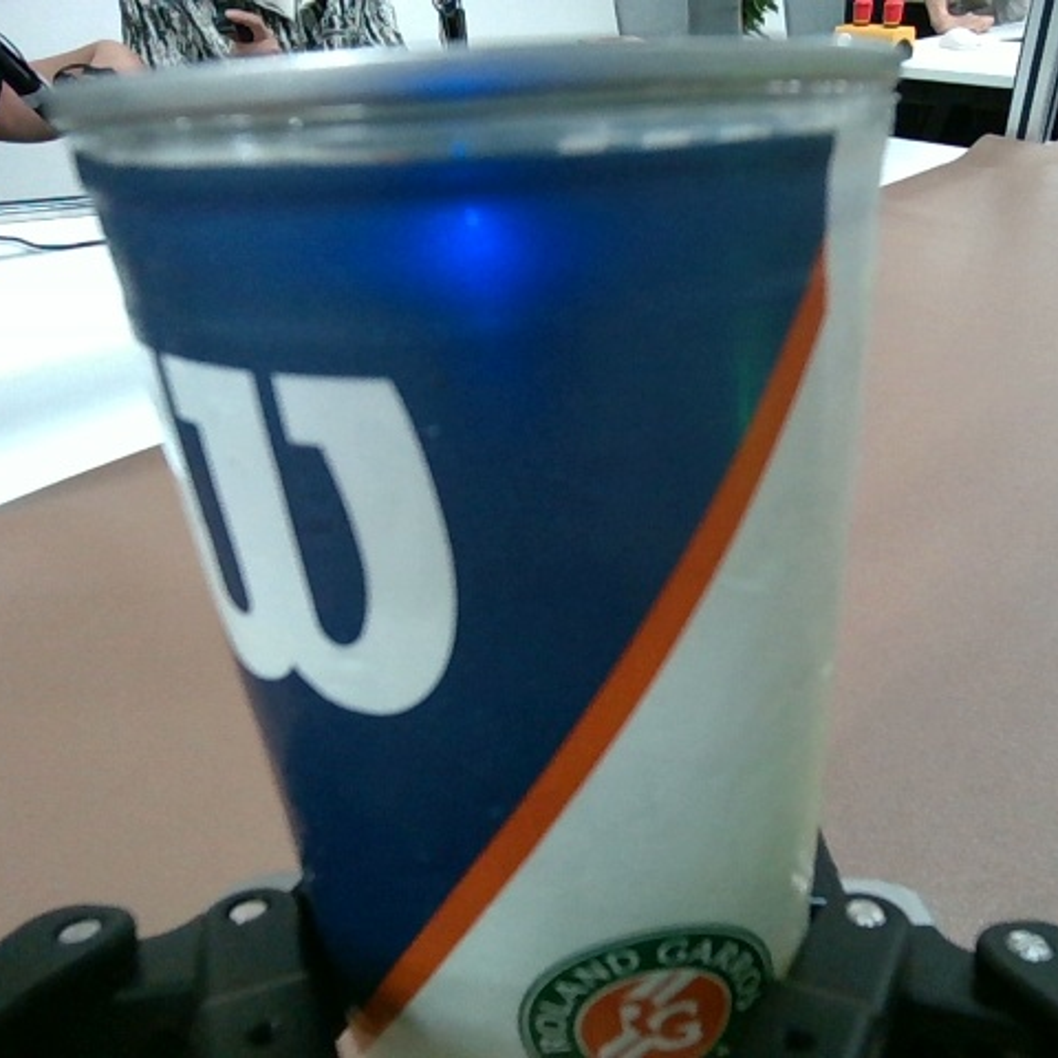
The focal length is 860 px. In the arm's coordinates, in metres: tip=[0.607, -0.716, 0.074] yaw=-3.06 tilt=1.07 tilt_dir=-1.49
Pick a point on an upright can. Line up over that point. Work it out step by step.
Upright can: at (510, 552)
Going straight down, the gripper lands at: (610, 1048)
Gap right in the picture ~ 0.001 m
Gap up in the picture ~ -0.046 m (measured parallel to the ground, though from here the point appears above the landing spot)
Picture right, in the arm's axes = (cos(yaw), sin(yaw)) = (cos(-3.06), sin(-3.06)) = (-0.997, -0.082)
Picture up, in the arm's axes = (-sin(yaw), cos(yaw)) = (0.082, -0.997)
Move = gap right * picture right + gap up * picture up = 0.001 * (-0.997, -0.082) + (-0.046) * (0.082, -0.997) = (-0.005, 0.046) m
Target = tip + move = (0.607, -0.716) + (-0.005, 0.046) = (0.602, -0.670) m
Distance to move = sqrt((-0.005)**2 + 0.046**2) = 0.046 m
Lined up before moving (within 0.02 m)? 0.046 >= 0.02, so no
